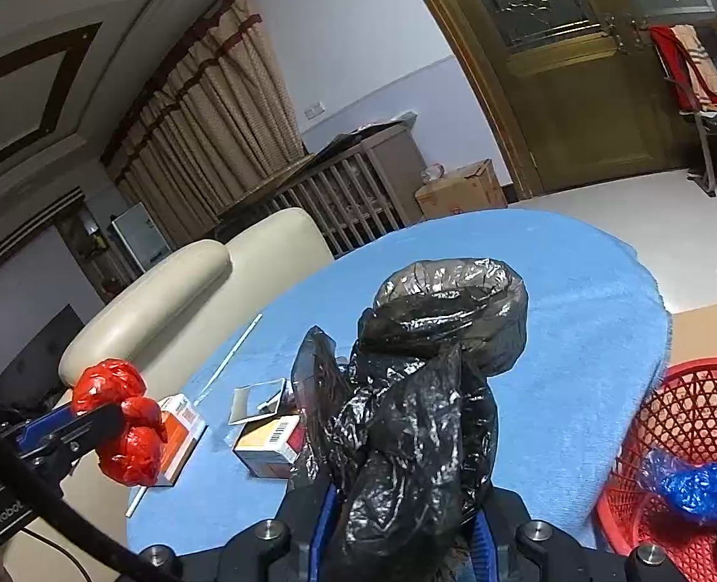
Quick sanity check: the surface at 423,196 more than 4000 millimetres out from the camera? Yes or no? No.
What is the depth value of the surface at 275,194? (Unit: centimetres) About 261.3 centimetres.
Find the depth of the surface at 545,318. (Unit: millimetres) About 360 millimetres.
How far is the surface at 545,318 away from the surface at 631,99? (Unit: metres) About 2.466 metres.
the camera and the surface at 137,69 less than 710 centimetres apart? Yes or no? Yes.
